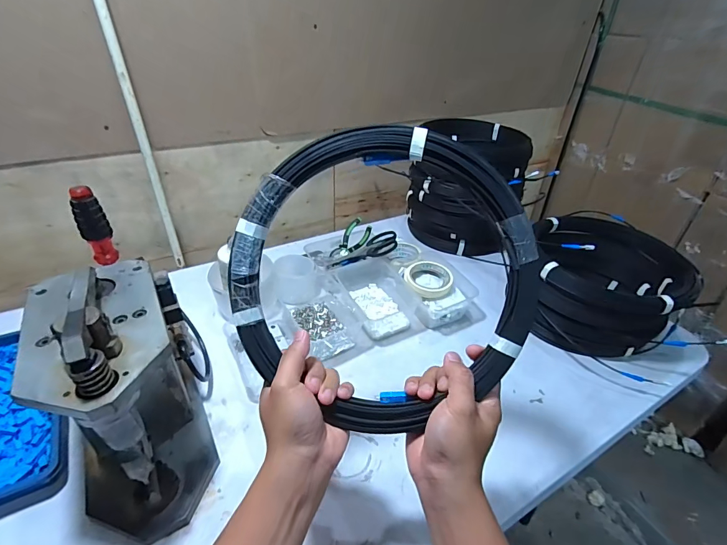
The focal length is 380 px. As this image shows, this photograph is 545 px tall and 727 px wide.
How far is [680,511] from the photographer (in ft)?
3.81

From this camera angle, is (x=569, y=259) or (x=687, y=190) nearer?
(x=569, y=259)

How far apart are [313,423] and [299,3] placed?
87.8 centimetres

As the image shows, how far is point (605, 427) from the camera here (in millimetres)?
579

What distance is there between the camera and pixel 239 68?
0.83 m

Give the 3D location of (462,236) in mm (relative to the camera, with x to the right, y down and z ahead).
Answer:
(244, -90, 929)

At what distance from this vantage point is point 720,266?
111.2cm

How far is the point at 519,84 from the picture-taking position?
112.5 centimetres

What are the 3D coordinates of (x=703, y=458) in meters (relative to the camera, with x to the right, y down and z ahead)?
(1.144, 0.627, 1.265)

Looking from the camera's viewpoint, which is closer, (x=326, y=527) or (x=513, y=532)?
(x=326, y=527)

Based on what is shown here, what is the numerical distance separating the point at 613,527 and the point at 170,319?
1.36m

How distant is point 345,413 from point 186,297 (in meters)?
0.59

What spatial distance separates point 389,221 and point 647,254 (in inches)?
23.69

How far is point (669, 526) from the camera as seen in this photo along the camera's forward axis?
1.13 metres

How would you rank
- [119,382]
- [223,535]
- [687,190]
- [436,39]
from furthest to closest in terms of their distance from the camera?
[687,190]
[436,39]
[119,382]
[223,535]

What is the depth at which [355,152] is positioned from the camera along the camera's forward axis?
1.191ft

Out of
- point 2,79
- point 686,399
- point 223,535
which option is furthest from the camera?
point 686,399

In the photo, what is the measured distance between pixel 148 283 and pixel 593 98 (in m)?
1.51

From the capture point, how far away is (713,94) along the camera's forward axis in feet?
3.38

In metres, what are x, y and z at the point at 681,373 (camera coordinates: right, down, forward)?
(0.563, 0.179, 0.666)

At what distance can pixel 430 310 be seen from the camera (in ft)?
2.39

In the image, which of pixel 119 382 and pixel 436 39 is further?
pixel 436 39

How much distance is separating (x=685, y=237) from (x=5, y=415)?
1672 millimetres
